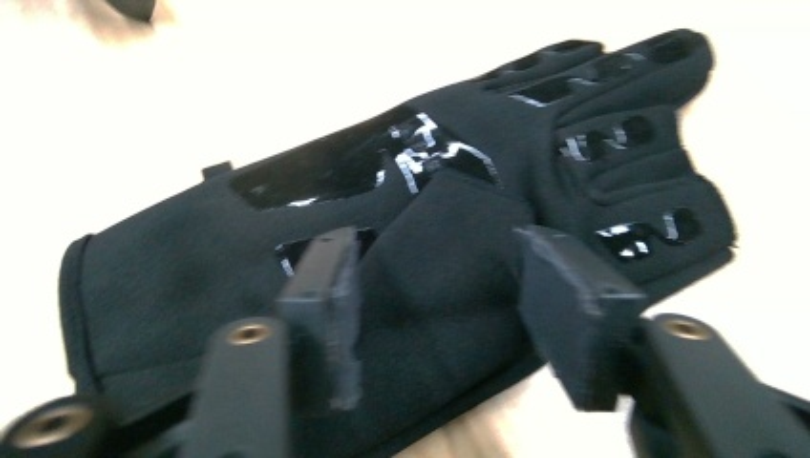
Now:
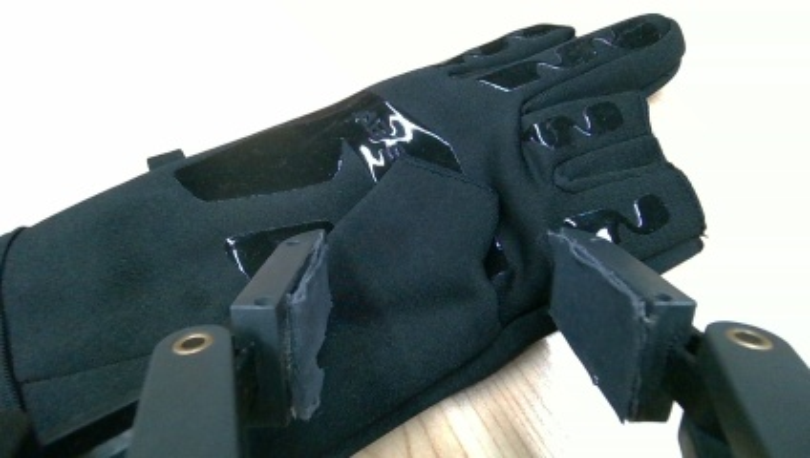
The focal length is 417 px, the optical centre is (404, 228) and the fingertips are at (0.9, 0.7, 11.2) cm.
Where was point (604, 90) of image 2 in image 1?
[636, 104]
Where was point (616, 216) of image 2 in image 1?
[648, 228]
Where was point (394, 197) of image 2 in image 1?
[434, 208]
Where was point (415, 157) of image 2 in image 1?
[454, 169]
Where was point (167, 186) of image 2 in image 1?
[222, 195]
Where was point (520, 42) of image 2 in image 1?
[553, 58]
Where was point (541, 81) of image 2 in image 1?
[574, 96]
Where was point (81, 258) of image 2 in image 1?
[148, 262]
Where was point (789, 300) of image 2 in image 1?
out of view
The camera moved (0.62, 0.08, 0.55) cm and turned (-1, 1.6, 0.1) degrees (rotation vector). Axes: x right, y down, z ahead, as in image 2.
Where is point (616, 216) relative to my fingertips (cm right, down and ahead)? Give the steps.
In image 1: (648, 228)
Lens distortion: small, but there's too little parallax to triangulate reliably
Depth by eye ≈ 11.7 cm
Right of the camera = (x - centre x) · depth / focal length = (616 - 404) · 11.7 / 417 = 5.9 cm
Down from the camera = (y - centre y) · depth / focal length = (216 - 228) · 11.7 / 417 = -0.3 cm
Offset = (right, down, depth) - fingertips = (5.9, -0.3, 11.7) - (0.9, 0.7, 11.2) = (5.0, -1.0, 0.5) cm
Between the fingers? no
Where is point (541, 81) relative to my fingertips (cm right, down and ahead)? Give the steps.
In image 1: (574, 96)
Lens distortion: small, but there's too little parallax to triangulate reliably
Depth by eye ≈ 14.4 cm
Right of the camera = (x - centre x) · depth / focal length = (541 - 404) · 14.4 / 417 = 4.7 cm
Down from the camera = (y - centre y) · depth / focal length = (81 - 228) · 14.4 / 417 = -5.1 cm
Offset = (right, down, depth) - fingertips = (4.7, -5.1, 14.4) - (0.9, 0.7, 11.2) = (3.8, -5.8, 3.2) cm
Between the fingers? no
